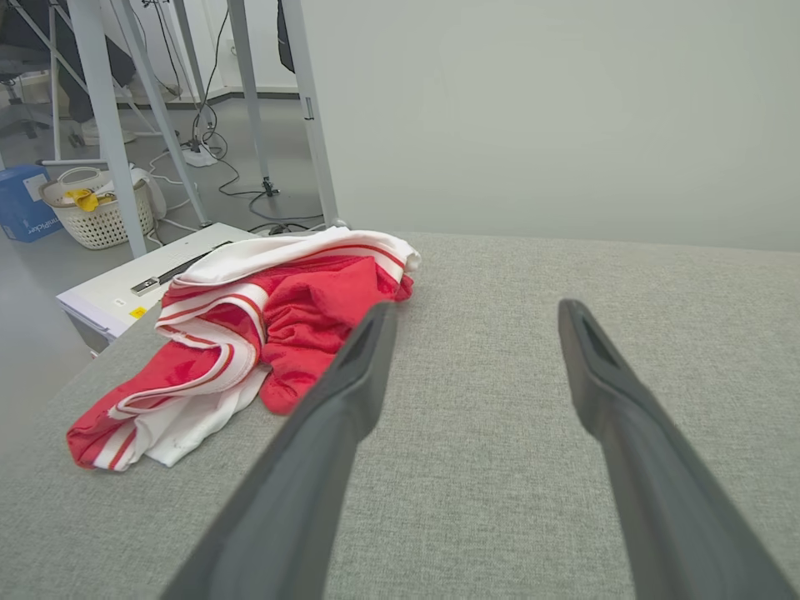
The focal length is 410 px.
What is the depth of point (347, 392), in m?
0.080
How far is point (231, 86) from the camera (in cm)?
243.3
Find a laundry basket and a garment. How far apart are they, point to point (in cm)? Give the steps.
Laundry basket: at (95, 213), depth ≈ 97.9 cm
Garment: at (262, 332), depth ≈ 25.6 cm
Difference in the image plane ≈ 81.5 cm
Depth difference = 97.9 - 25.6 = 72.3 cm
Straight-line distance = √(difference in the image plane² + depth difference²) = √(81.5² + 72.3²) = 108.9 cm
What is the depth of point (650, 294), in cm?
33.9
